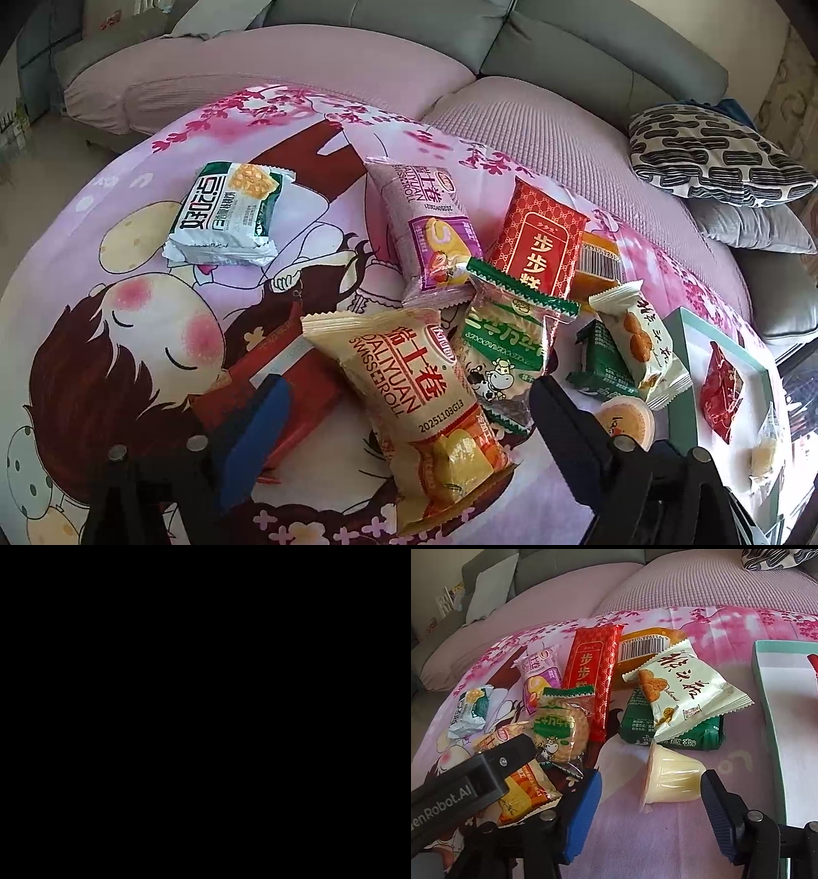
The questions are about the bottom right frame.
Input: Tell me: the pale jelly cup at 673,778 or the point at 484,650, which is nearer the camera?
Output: the pale jelly cup at 673,778
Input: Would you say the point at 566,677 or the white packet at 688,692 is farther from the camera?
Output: the point at 566,677
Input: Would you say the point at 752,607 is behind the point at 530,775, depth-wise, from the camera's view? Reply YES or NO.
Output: YES
